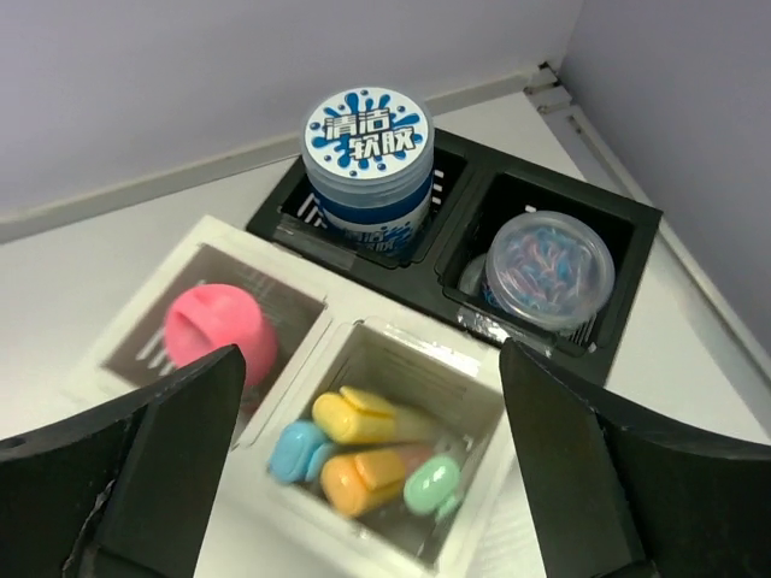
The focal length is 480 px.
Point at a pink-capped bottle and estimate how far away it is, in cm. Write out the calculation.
Position in the image: (221, 331)
Edges: (165, 314), (278, 348)
Apparent size = sqrt((278 - 165)^2 + (348 - 314)^2) = 118 px
Actual size ≈ 4.8 cm
Distance = focal length * actual size / apparent size = 480 * 4.8 / 118 = 19.5 cm
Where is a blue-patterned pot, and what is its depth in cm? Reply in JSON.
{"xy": [368, 157], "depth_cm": 21.5}
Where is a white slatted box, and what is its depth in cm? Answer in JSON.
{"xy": [343, 316], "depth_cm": 21.8}
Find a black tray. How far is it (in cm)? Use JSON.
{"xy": [452, 236], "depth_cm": 23.7}
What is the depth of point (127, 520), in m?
0.08
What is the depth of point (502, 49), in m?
0.47
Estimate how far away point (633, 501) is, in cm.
7.0
